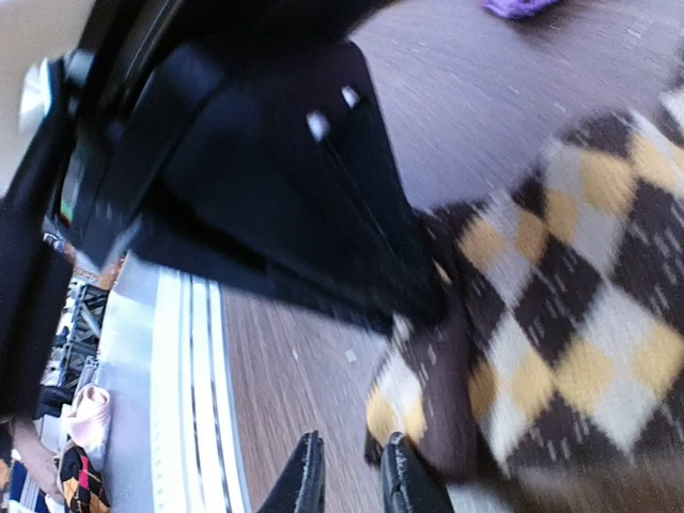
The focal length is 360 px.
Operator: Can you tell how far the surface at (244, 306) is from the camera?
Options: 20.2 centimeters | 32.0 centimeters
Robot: 20.2 centimeters
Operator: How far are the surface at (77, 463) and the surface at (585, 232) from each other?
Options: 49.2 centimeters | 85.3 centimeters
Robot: 49.2 centimeters
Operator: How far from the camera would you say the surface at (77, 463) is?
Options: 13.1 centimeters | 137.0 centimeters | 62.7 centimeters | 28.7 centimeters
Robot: 28.7 centimeters
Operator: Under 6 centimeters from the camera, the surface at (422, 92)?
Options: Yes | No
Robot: No
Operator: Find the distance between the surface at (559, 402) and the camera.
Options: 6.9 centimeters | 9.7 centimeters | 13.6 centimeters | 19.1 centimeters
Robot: 6.9 centimeters
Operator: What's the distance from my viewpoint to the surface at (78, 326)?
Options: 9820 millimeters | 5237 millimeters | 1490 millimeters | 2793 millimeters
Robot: 2793 millimeters
